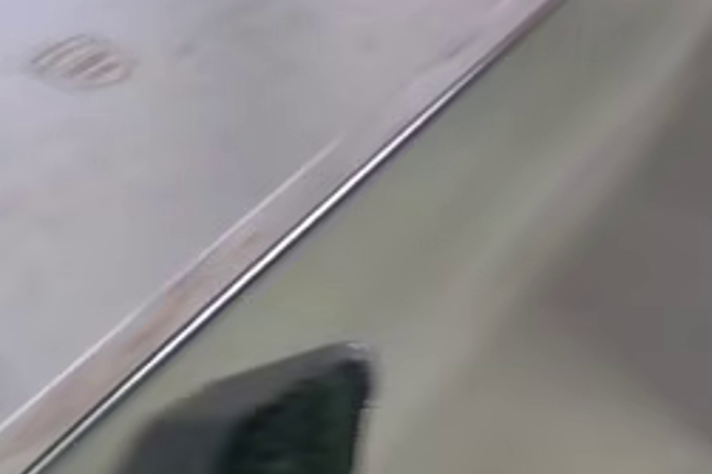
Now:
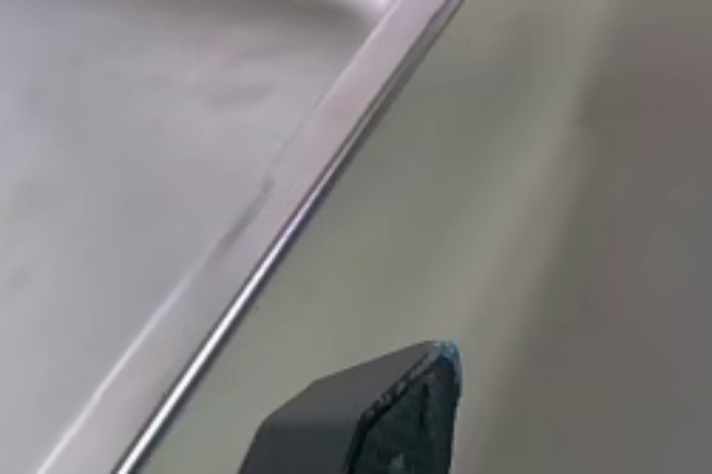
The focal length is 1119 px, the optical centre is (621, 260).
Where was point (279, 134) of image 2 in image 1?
[474, 15]
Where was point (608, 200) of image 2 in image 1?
[697, 104]
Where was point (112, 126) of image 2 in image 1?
out of view
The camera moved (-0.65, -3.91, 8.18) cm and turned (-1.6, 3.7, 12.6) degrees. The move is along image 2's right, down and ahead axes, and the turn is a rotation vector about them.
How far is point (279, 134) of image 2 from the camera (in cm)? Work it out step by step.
Same point in image 1: (474, 15)
Lens distortion: small
Without the rotation = (474, 15) rotated by (1.6, -3.7, -12.6) degrees = (345, 26)
Parallax in y = 26 − 134 = -108 px
Pixels from centre = 26 − 260 = -234 px
Depth = (focal length × move down − pixels from centre × move ahead) / parallax = (1119 × (-3.91) − (-234) × 8.18) / (-108) = (-4375.29 − (-1914.12)) / (-108) = -2461.17 / (-108) = 22.8 cm
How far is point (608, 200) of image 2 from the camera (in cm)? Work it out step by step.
Same point in image 1: (697, 104)
Lens distortion: small
Without the rotation = (697, 104) rotated by (1.6, -3.7, -12.6) degrees = (586, 68)
Parallax in y = 68 − 200 = -132 px
Pixels from centre = 68 − 260 = -192 px
Depth = (focal length × move down − pixels from centre × move ahead) / parallax = (1119 × (-3.91) − (-192) × 8.18) / (-132) = (-4375.29 − (-1570.56)) / (-132) = -2804.73 / (-132) = 21.2 cm
